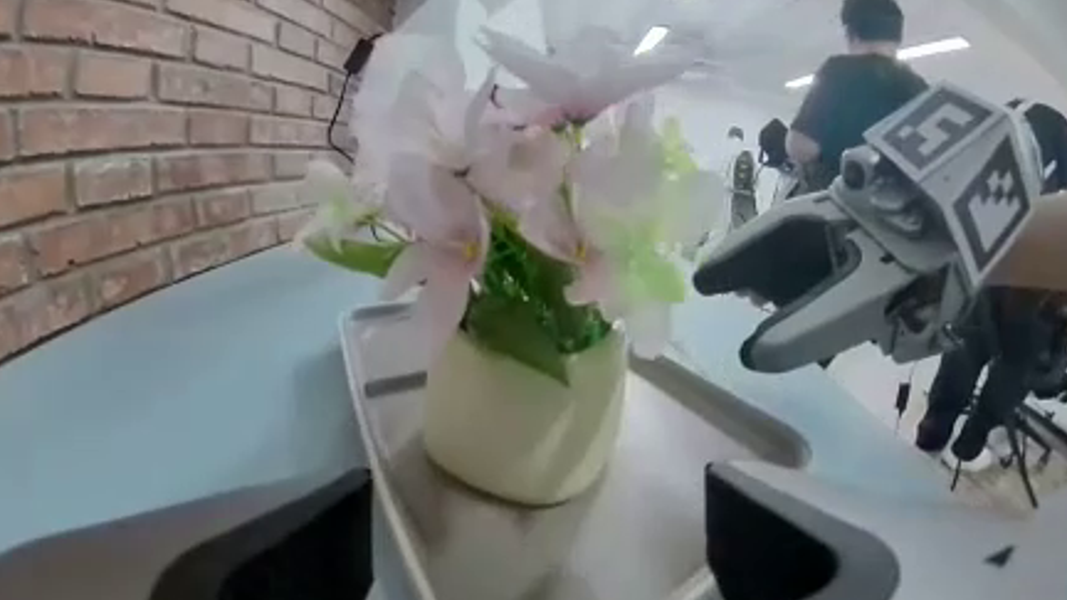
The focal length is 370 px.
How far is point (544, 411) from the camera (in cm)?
14.9
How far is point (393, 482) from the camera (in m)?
0.17
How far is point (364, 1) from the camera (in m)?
0.71
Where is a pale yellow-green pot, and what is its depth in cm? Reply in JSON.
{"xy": [519, 435], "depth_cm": 15.2}
